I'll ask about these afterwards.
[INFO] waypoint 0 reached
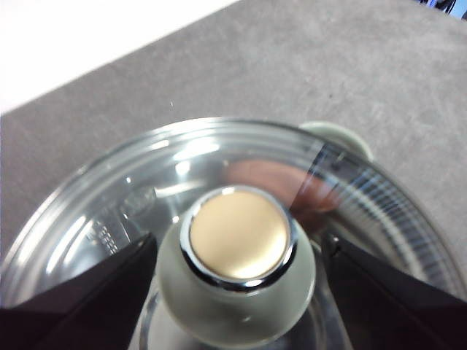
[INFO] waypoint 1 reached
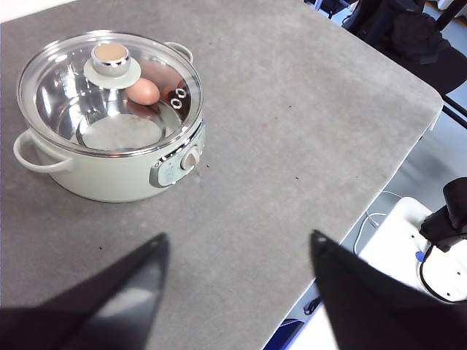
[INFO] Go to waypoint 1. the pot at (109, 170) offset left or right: left: 6.4 in
